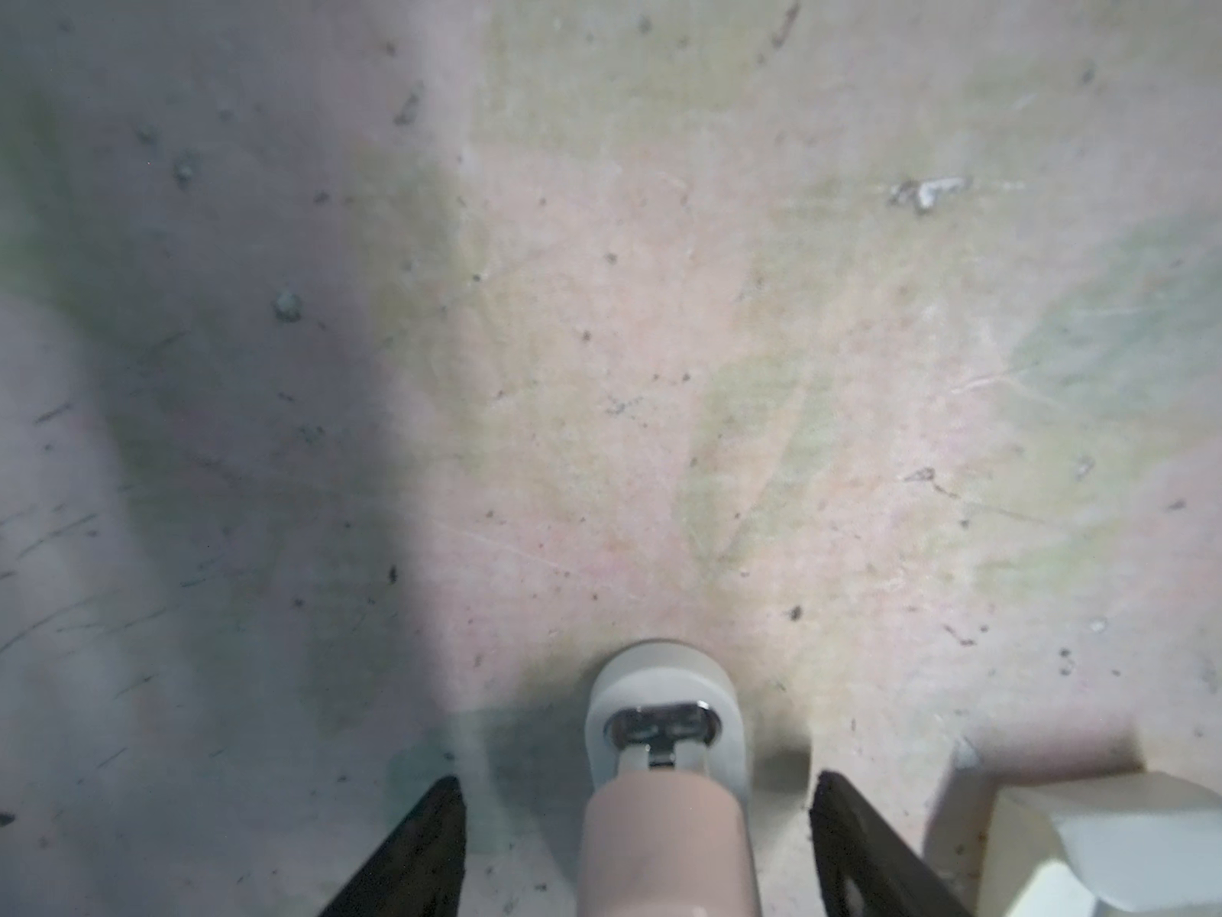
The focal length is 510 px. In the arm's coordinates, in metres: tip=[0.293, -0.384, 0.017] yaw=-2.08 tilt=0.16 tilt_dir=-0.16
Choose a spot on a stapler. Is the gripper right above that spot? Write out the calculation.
Stapler: at (667, 841)
Going straight down, the gripper lands at: (633, 767)
Error right in the picture ≈ 0.006 m
Error up in the picture ≈ 0.015 m (as if seen from straight overhead; perspective puts the point's pixel below the landing spot)
Picture right, in the arm's axes = (cos(yaw), sin(yaw)) = (cos(-2.08), sin(-2.08)) = (-0.487, -0.873)
Picture up, in the arm's axes = (-sin(yaw), cos(yaw)) = (0.873, -0.487)
Move = error right × picture right + error up × picture up = 0.006 × (-0.487, -0.873) + 0.015 × (0.873, -0.487) = (0.010, -0.013) m
Target = tip + move = (0.293, -0.384) + (0.010, -0.013) = (0.303, -0.397) m
Distance to move = √(0.010² + (-0.013)²) = 0.016 m
Lined up (within 0.02 m)? 0.016 < 0.02, so yes
